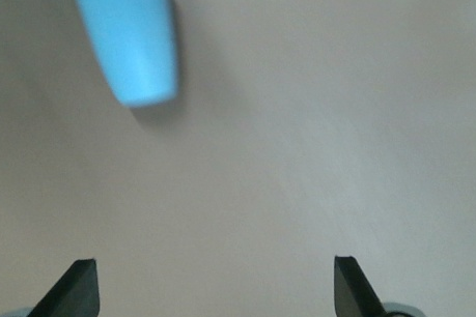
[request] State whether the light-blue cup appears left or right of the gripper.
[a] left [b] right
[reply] a
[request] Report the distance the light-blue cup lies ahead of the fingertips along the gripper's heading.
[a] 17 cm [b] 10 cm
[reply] a
